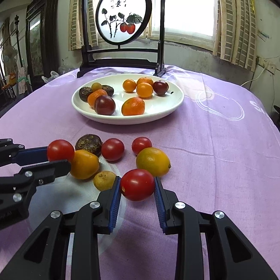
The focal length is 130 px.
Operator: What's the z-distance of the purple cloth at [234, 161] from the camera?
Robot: roughly 17.7cm
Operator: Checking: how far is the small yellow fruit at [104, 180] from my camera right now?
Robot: roughly 13.6cm
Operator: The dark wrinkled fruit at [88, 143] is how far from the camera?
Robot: roughly 17.9cm
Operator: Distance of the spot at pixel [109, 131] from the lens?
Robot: roughly 22.5cm
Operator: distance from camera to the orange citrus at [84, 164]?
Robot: roughly 14.5cm
